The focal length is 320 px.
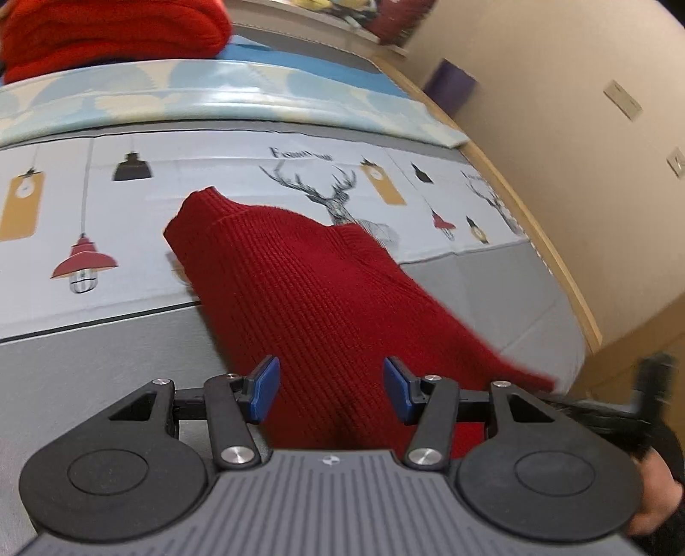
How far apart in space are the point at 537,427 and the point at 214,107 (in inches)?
23.88

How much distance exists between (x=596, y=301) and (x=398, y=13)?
145.1cm

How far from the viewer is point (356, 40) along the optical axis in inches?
43.90

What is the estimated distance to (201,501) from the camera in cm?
4.5

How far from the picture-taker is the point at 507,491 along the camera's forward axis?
0.04 m

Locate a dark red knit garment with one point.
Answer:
[317,294]

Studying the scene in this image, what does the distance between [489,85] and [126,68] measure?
1339 mm

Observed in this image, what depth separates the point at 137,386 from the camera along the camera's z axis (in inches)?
9.05

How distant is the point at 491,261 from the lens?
619 millimetres

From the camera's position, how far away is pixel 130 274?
28.2cm

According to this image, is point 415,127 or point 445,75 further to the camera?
point 445,75

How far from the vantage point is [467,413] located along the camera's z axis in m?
0.09

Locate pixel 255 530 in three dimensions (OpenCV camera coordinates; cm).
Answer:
(-1.3, 4.0, 4.0)

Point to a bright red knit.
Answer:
(111,34)

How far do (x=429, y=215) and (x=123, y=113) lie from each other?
1.933ft

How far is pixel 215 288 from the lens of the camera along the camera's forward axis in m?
0.25

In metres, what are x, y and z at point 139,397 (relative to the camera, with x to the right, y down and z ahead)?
(-0.059, 0.034, 0.078)

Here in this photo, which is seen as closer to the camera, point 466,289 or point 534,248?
point 466,289

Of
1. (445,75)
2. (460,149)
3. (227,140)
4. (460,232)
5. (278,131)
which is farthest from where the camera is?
(445,75)
